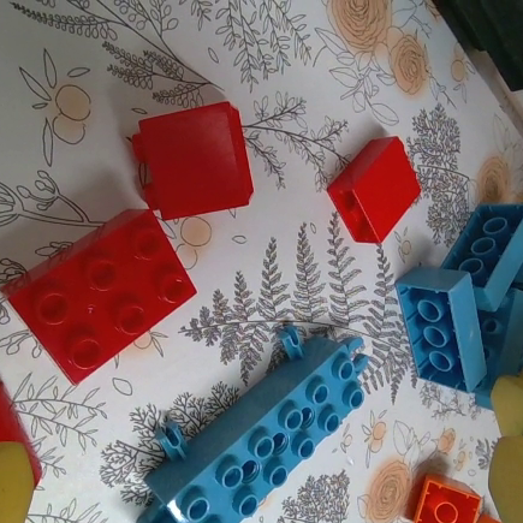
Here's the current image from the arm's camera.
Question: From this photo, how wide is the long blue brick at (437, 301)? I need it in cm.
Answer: 3.6 centimetres

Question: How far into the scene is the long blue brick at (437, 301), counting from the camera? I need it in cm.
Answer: 23.3 centimetres

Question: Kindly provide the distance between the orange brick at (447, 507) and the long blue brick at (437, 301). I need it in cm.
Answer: 13.0 centimetres

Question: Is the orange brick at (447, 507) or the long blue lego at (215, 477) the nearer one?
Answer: the long blue lego

